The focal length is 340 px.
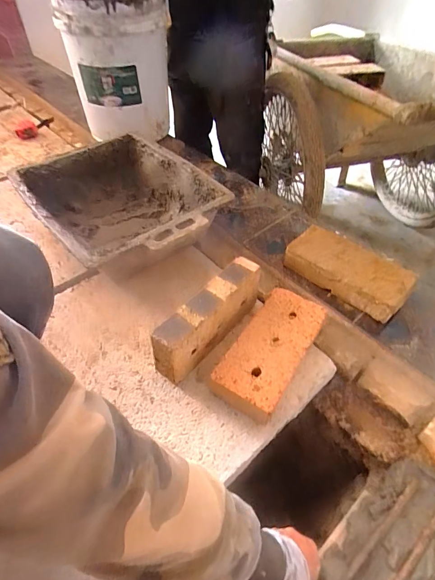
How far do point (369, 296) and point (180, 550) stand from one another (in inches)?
20.21

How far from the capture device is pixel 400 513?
507 mm

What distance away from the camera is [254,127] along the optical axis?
4.952 feet

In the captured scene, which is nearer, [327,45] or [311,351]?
[311,351]

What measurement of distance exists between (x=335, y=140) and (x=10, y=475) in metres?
1.278

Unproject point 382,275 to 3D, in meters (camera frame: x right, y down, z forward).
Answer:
(0.320, -0.028, 0.664)

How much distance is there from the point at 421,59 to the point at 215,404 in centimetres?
161.0

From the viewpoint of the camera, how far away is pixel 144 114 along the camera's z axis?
1.032 m

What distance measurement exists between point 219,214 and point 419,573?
764 millimetres

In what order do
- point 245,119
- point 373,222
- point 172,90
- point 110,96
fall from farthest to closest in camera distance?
point 373,222 → point 245,119 → point 172,90 → point 110,96

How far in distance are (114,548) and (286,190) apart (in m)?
1.377

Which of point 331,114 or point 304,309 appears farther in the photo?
point 331,114

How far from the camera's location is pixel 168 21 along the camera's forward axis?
935 millimetres

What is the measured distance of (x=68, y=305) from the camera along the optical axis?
0.709 metres

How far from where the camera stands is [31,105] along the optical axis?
4.394 feet

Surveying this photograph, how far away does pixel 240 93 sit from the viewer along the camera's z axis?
1.340m

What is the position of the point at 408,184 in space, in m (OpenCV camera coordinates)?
(0.974, -0.538, 1.752)

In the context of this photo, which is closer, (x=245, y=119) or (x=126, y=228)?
(x=126, y=228)

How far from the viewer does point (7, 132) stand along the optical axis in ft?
3.903

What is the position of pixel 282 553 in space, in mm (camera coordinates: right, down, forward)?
(71, 290, 377)

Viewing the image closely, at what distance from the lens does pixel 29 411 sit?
0.198 meters

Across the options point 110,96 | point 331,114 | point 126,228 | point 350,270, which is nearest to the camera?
point 350,270

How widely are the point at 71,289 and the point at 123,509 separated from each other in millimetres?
570
